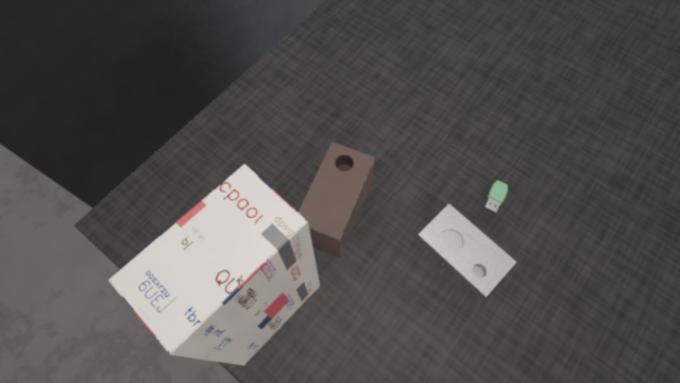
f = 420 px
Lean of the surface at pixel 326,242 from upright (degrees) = 0
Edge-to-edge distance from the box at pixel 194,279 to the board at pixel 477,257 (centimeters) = 10.2
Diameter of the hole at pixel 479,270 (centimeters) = 1.3
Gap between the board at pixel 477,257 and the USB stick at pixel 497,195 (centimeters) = 2.7
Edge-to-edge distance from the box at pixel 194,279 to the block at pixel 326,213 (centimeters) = 1.6
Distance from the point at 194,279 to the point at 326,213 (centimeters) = 15.6
